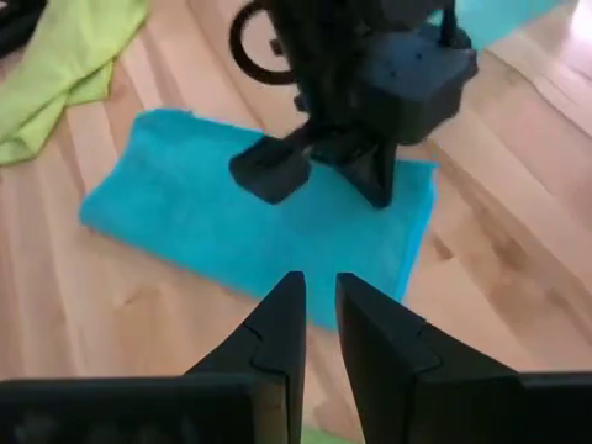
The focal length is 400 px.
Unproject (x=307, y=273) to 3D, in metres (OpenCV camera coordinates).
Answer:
(0.009, 0.040, 0.318)

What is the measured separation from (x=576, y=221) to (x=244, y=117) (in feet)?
0.966

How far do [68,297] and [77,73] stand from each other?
26.7cm

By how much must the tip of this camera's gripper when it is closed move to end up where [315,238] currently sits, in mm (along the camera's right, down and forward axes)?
(6, -5, 218)

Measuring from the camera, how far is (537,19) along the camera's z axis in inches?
14.59

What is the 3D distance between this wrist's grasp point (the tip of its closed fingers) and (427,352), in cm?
4.6

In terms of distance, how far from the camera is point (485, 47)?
0.371 m

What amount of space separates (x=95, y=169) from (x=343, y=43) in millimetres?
303

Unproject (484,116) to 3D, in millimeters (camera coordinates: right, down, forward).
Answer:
(160, -90, 342)

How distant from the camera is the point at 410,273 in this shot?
0.988ft

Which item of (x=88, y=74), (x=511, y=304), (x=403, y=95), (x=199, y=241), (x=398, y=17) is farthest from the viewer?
(x=88, y=74)

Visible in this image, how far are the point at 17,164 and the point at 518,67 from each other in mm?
520

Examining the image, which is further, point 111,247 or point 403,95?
point 111,247

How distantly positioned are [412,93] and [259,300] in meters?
0.191

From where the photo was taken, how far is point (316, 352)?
29.3 cm

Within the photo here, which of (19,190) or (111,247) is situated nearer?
(111,247)

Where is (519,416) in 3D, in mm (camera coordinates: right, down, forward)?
(22, 19, 39)

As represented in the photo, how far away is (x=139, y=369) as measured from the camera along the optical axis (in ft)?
1.033

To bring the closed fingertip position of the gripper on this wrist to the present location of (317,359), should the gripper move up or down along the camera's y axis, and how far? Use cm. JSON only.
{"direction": "down", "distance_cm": 8.1}

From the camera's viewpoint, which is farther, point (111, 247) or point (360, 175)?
point (111, 247)

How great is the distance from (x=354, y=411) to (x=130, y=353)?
182mm

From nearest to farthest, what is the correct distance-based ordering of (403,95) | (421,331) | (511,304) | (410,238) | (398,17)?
(421,331) → (398,17) → (403,95) → (511,304) → (410,238)

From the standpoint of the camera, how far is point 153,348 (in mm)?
319

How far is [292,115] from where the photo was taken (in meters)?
0.386

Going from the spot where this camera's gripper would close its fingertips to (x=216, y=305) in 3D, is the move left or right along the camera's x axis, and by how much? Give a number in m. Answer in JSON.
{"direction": "left", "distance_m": 0.074}

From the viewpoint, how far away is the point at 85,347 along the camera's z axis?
33.2cm

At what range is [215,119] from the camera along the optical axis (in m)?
0.405
